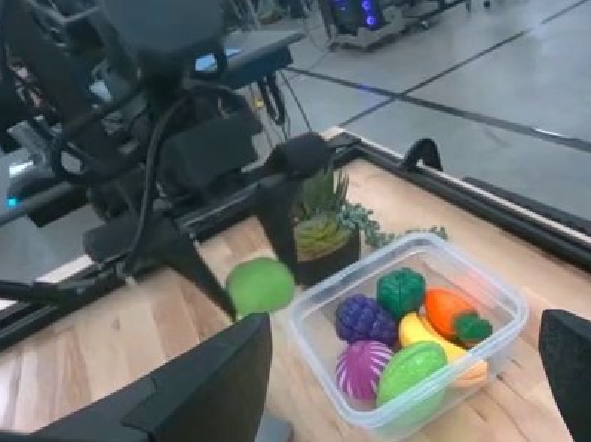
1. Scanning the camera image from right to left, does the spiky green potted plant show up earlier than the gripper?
no
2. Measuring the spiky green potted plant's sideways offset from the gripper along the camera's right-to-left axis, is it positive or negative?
positive
